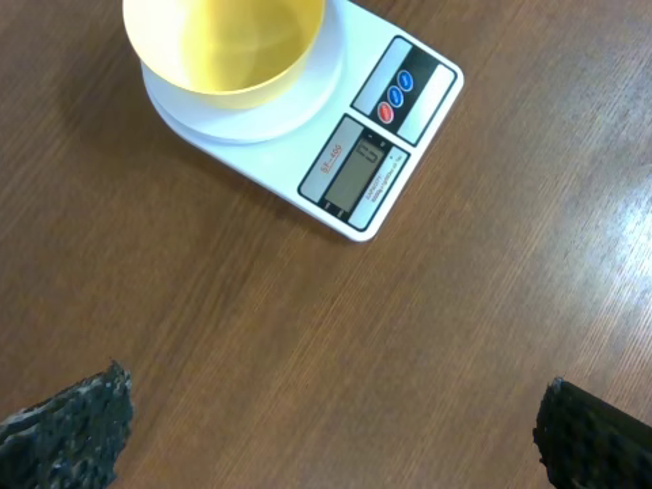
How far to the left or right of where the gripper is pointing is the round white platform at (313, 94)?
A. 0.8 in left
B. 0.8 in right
A. 0.8 in left
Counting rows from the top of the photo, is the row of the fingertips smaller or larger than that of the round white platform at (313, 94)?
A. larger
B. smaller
A. larger
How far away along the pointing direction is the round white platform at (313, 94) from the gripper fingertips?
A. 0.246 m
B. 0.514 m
A. 0.246 m
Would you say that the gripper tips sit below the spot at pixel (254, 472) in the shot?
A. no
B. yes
A. no
